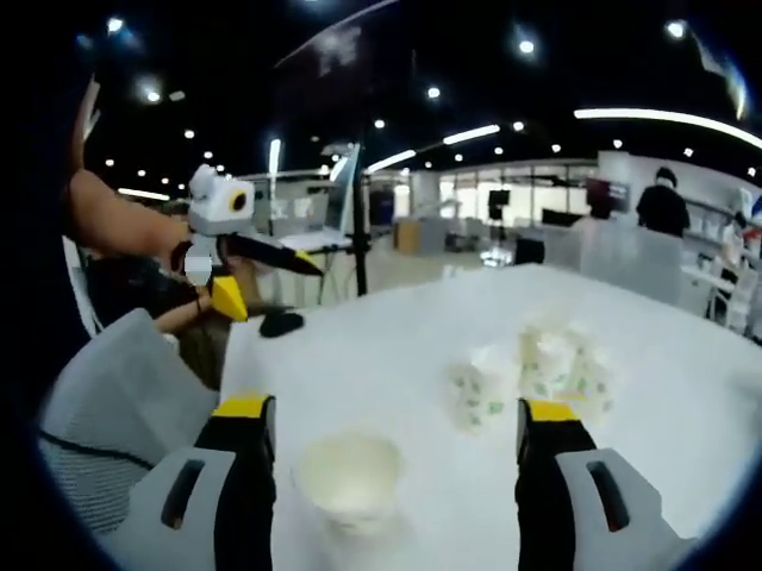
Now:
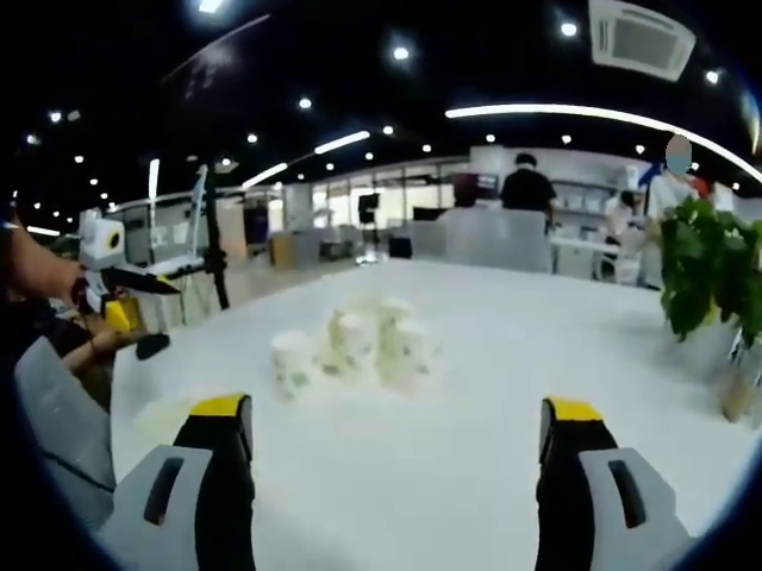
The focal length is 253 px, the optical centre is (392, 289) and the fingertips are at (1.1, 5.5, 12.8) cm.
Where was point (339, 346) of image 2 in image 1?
[531, 371]
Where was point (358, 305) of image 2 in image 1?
[545, 324]
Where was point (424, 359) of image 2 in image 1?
[613, 398]
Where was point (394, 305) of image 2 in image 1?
[577, 330]
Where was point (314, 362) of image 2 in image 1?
[514, 389]
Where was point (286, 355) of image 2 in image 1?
[486, 378]
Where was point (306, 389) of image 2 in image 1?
[496, 418]
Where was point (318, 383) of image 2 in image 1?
[507, 412]
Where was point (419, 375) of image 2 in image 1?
[601, 412]
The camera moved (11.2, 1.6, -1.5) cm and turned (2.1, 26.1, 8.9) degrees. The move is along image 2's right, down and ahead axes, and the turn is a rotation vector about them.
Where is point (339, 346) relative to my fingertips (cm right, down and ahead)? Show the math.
In image 1: (531, 371)
Lens distortion: too large to triangulate
Depth by eye ≈ 30.1 cm
Right of the camera ≈ -6.5 cm
Down from the camera ≈ 7.0 cm
From the fingertips = (right, down, depth) - fingertips = (-6.5, 7.0, 30.1) - (1.1, 5.5, 12.8) = (-7.6, 1.5, 17.3) cm
Between the fingers? no
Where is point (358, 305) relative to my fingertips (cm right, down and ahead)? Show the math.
In image 1: (545, 324)
Lens distortion: too large to triangulate
Depth by eye ≈ 36.8 cm
Right of the camera = (x - centre x) * depth / focal length = (358 - 392) * 36.8 / 253 = -4.9 cm
Down from the camera = (y - centre y) * depth / focal length = (305 - 289) * 36.8 / 253 = 2.3 cm
From the fingertips = (right, down, depth) - fingertips = (-4.9, 2.3, 36.8) - (1.1, 5.5, 12.8) = (-6.0, -3.2, 24.0) cm
Between the fingers? no
